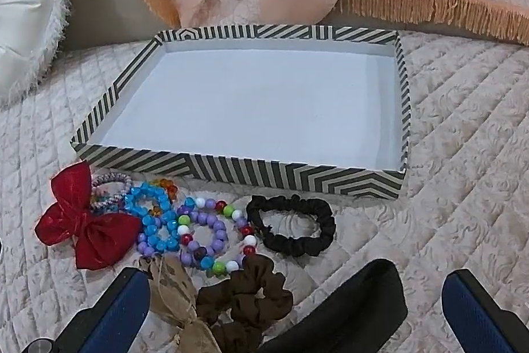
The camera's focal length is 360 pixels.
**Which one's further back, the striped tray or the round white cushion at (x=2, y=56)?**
round white cushion

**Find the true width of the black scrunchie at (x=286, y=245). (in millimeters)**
61

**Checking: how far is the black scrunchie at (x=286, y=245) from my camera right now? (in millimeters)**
254

